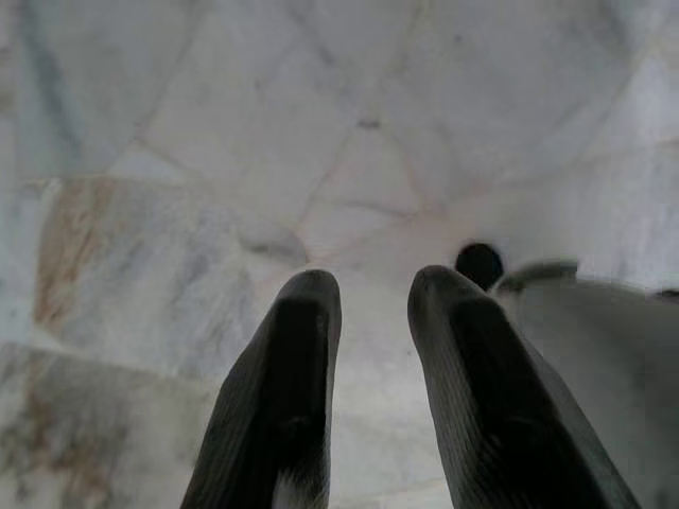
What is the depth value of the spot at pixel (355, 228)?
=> Approx. 686mm.
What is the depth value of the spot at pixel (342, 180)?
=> Approx. 692mm.
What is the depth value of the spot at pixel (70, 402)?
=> Approx. 819mm.
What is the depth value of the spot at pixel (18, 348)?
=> Approx. 845mm.
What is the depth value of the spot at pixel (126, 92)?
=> Approx. 826mm.
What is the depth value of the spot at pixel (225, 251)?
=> Approx. 731mm.
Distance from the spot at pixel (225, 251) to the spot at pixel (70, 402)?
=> Approx. 441mm.
